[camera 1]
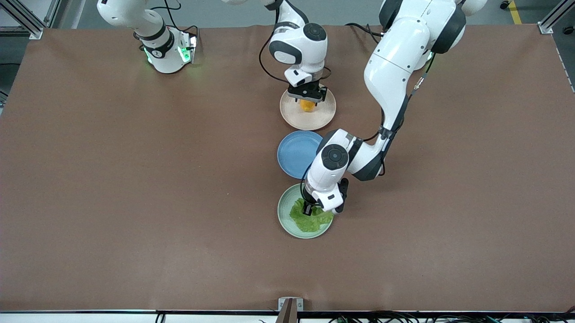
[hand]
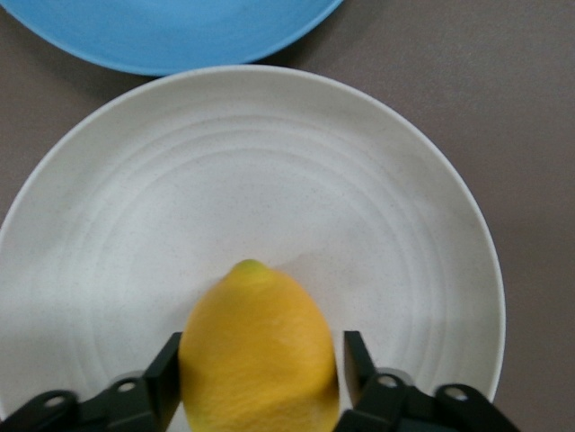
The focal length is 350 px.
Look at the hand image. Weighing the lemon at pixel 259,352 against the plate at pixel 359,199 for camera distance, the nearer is the lemon.
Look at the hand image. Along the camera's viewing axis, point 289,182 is 16.5 centimeters out.
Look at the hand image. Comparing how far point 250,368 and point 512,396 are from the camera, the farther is point 512,396.
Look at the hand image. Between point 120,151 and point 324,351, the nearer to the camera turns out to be point 324,351.
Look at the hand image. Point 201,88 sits 14.2 centimeters from the camera.
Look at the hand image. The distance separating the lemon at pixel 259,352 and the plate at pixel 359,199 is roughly 8.4 centimeters.
